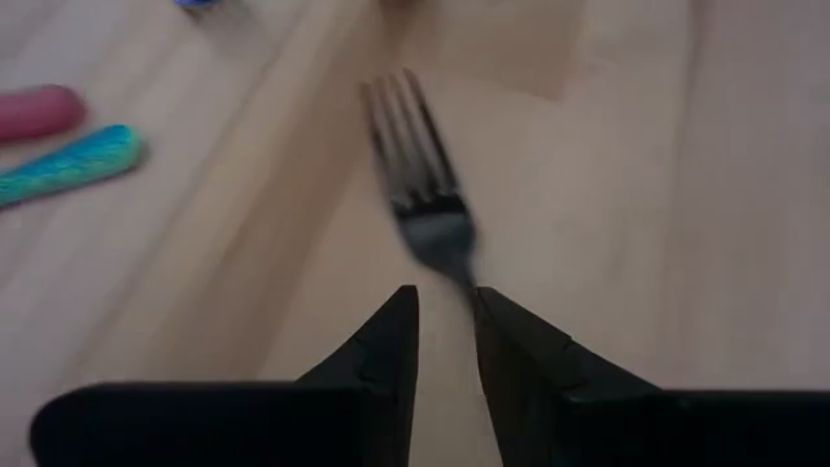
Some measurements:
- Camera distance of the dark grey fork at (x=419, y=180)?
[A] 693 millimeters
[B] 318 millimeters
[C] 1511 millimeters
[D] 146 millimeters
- [D] 146 millimeters
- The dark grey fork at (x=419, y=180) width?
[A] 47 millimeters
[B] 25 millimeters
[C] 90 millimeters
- [B] 25 millimeters
